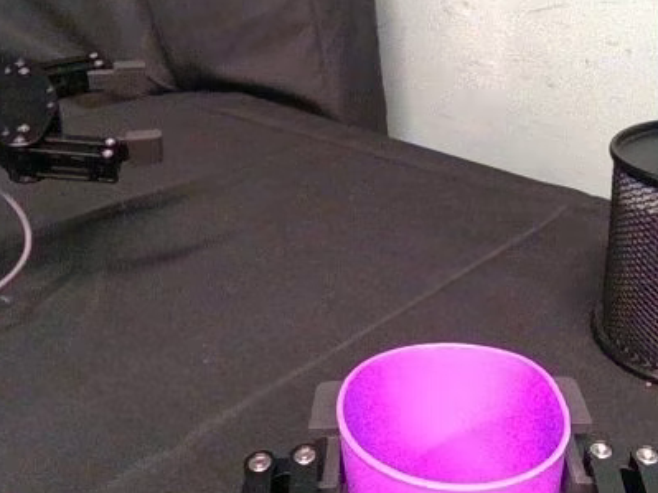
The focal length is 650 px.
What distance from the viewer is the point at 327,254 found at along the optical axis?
42.2 cm

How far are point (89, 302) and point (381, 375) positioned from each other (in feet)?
0.91

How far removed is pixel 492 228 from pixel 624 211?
16.0 cm

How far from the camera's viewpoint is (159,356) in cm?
34.3

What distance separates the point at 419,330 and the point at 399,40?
0.74 meters

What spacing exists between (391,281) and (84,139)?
185 millimetres

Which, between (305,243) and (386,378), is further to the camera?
(305,243)

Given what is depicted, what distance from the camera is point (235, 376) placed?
0.32 meters

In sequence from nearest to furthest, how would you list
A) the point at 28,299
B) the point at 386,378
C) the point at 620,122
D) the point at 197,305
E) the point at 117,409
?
the point at 386,378
the point at 117,409
the point at 197,305
the point at 28,299
the point at 620,122

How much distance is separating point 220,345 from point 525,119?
0.61 metres

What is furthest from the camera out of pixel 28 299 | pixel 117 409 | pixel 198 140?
pixel 198 140

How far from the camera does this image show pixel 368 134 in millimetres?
628

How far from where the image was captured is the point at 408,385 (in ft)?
0.56

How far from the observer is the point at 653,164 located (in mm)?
255

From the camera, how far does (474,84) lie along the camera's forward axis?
2.894 ft

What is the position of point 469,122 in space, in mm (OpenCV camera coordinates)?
(202, -179, 916)

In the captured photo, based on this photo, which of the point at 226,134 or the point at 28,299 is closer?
the point at 28,299

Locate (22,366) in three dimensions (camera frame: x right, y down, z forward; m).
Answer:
(-0.153, 0.060, 0.349)

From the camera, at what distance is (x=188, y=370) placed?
0.33 m

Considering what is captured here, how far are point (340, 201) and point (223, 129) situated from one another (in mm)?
247

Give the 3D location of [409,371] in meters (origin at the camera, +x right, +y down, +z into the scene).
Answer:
(0.021, 0.032, 0.169)

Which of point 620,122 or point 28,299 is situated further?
point 620,122

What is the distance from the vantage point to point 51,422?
30.7 cm
